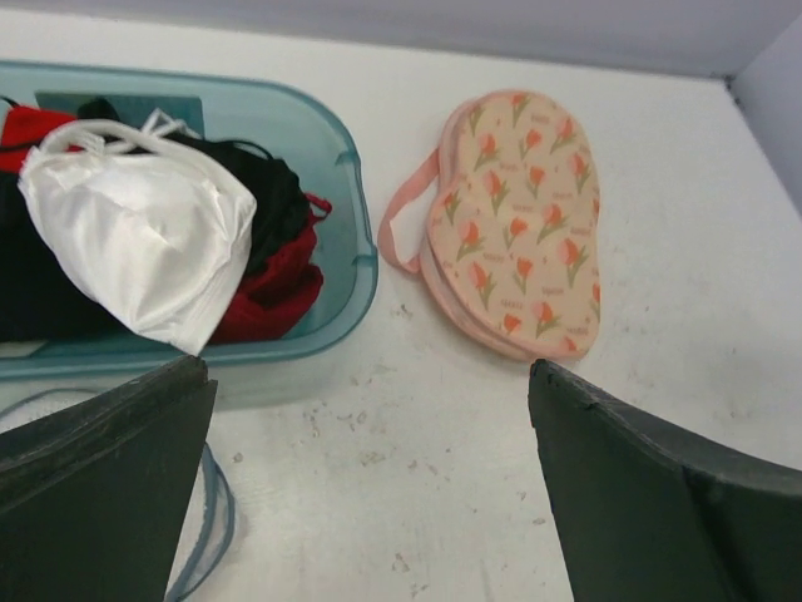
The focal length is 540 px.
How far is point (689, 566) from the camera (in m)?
0.069
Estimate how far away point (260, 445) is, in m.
0.409
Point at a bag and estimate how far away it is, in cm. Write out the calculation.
Location: (504, 262)
Endpoints: (427, 159), (598, 279)
Apparent size = √((598 − 427)² + (279 − 159)²) = 209 px
Real size ≈ 21.0 cm
Distance = focal length × real size ÷ apparent size = 540 × 21.0 ÷ 209 = 54.3 cm
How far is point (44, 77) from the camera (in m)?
0.413
